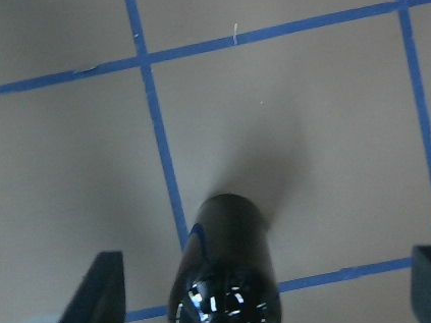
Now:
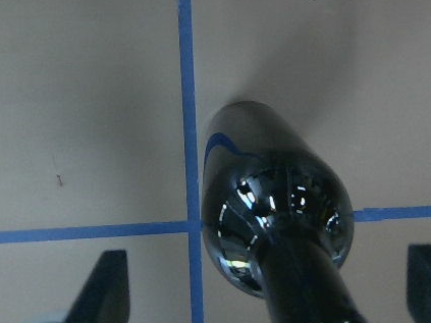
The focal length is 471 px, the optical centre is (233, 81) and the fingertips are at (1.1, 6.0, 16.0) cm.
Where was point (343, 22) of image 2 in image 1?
[291, 117]
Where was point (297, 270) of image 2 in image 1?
out of view
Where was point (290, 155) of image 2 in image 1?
[228, 261]
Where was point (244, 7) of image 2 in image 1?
[206, 119]
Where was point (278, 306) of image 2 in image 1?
out of view
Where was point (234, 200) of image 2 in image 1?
[187, 300]
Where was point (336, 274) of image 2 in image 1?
out of view
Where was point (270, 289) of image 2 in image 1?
out of view
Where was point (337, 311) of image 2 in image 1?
out of view
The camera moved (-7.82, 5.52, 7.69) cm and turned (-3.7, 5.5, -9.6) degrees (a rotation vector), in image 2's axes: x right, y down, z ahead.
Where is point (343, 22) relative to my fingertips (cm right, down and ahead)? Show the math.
Same point in image 1: (291, 117)
Lens distortion: small
Without the rotation = (291, 117) rotated by (3.7, -5.5, 9.6) degrees = (241, 92)
Parallax in x = 241 − 343 = -102 px
Pixels from centre = 241 − 233 = 8 px
Depth = (focal length × move right − pixels from centre × move ahead) ÷ parallax = (471 × (-7.82) − 8 × 7.69) ÷ (-102) = (-3683.22 − 61.52) ÷ (-102) = -3744.74 ÷ (-102) = 36.7 cm
Right of the camera = (x − centre x) × depth ÷ focal length = (343 − 233) × 36.7 ÷ 471 = 8.6 cm
Down from the camera = (y − centre y) × depth ÷ focal length = (22 − 81) × 36.7 ÷ 471 = -4.6 cm
From the fingertips = (right, down, depth) − fingertips = (8.6, -4.6, 36.7) − (1.1, 6.0, 16.0) = (7.5, -10.6, 20.7) cm
Would closing now pinch that exact spot? no
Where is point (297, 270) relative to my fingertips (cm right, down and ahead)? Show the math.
Same point in image 1: out of view, so can't triangulate
Depth by eye ≈ 18.2 cm
Right of the camera = (x − centre x) × depth ÷ focal length = (297 − 233) × 18.2 ÷ 471 = 2.5 cm
Down from the camera = (y − centre y) × depth ÷ focal length = (270 − 81) × 18.2 ÷ 471 = 7.3 cm
From the fingertips = (right, down, depth) − fingertips = (2.5, 7.3, 18.2) − (1.1, 6.0, 16.0) = (1.4, 1.3, 2.2) cm
Would closing now pinch that exact spot? no
